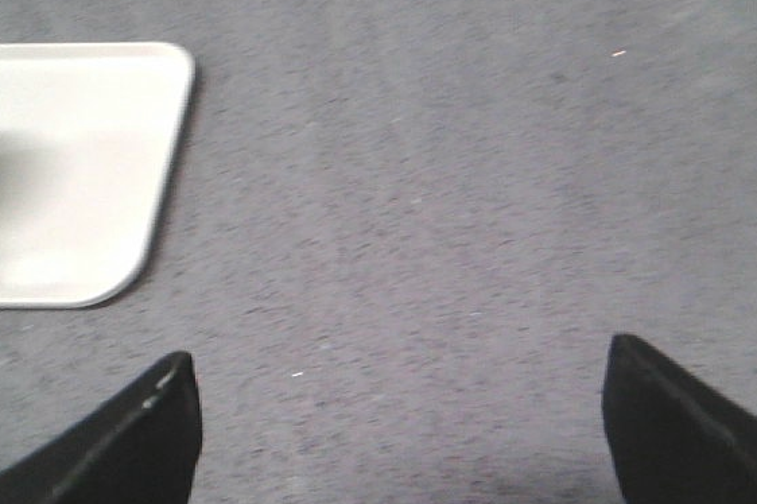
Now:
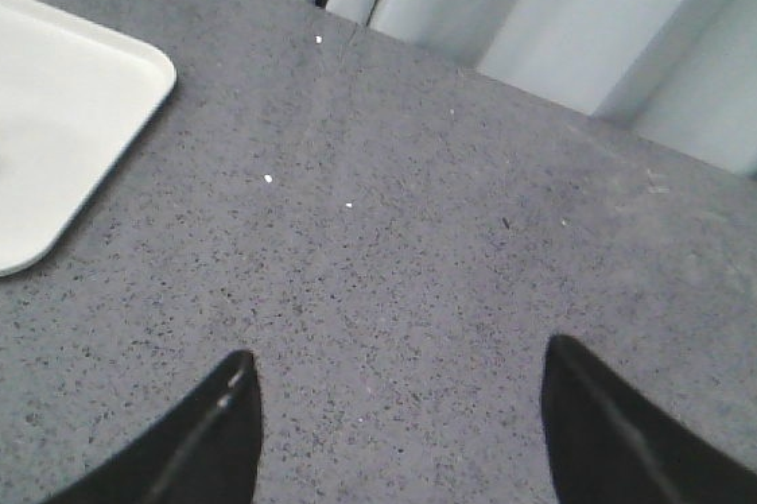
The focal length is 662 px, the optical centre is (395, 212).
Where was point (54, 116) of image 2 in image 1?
[102, 141]
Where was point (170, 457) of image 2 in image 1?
on the gripper
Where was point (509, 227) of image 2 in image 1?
[563, 80]
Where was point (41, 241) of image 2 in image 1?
[134, 255]
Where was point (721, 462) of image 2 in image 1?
on the gripper
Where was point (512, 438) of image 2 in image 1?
[630, 281]
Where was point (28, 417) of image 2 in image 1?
hidden
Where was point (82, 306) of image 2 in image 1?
[191, 298]
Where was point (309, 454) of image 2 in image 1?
[437, 358]
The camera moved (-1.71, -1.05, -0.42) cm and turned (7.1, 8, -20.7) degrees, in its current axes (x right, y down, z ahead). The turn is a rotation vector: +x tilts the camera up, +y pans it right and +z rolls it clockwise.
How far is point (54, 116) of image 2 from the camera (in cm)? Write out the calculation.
Match in image 1: (102, 141)
Lens distortion: small
Corrected for the turn = (102, 141) rotated by (-7.1, -8, 20.7) degrees = (24, 98)
Parallax in x = 24 - 54 = -30 px
Pixels from centre = 24 - 395 = -371 px
Depth = (focal length · move right - pixels from centre · move ahead) / parallax = (662 · (-1.71) - (-371) · (-0.42)) / (-30) = (-1132.02 - 155.82) / (-30) = -1287.84 / (-30) = 42.9 cm
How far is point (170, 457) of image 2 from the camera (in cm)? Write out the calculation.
Match in image 1: it moves with the camera, so can't triangulate
Depth ≈ 7.9 cm
